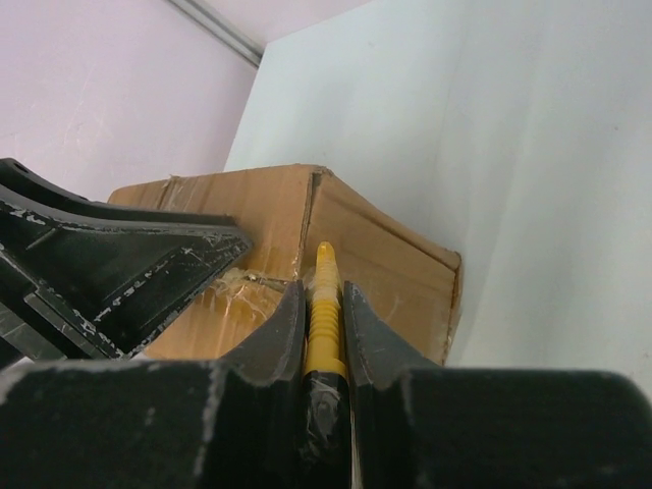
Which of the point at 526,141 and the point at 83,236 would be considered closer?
the point at 83,236

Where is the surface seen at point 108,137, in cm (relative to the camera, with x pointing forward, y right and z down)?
(62.7, -35.3, -17.4)

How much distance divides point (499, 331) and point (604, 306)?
0.252ft

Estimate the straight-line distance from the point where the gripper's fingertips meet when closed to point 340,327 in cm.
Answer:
3.8

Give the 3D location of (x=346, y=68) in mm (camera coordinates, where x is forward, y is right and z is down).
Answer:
(562, 23, -252)

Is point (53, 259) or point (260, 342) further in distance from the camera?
point (53, 259)

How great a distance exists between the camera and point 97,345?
0.574 ft

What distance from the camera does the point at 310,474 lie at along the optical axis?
0.078 metres

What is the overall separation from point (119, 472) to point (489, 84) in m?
0.445

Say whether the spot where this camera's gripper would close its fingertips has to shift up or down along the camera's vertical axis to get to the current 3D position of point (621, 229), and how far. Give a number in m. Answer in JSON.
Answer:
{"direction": "up", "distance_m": 0.029}

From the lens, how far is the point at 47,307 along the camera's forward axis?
0.537 ft

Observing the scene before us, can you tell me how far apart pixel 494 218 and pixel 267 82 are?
1.677 ft

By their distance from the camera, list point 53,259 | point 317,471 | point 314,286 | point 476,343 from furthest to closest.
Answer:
point 476,343 > point 53,259 > point 314,286 > point 317,471

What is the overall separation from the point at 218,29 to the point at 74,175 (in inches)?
14.06

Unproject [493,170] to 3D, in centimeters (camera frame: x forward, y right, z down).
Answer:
(36.8, 15.1, -7.1)

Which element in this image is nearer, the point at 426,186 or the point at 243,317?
the point at 243,317

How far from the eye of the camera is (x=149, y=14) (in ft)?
2.112

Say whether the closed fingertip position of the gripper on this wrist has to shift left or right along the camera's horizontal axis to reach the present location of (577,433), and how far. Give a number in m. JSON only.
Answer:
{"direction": "right", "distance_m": 0.021}

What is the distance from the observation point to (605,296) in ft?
0.925

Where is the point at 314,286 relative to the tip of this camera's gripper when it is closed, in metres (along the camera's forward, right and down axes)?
(-0.014, -0.004, -0.003)

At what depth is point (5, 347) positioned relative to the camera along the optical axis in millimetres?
169

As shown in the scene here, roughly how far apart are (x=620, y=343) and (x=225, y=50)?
0.754 metres

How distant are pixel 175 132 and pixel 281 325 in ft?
2.253

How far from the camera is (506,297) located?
32.8 centimetres

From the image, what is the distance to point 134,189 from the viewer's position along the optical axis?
35.7cm

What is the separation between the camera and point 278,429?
0.190 feet

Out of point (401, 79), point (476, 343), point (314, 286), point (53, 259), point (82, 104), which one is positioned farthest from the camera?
point (82, 104)
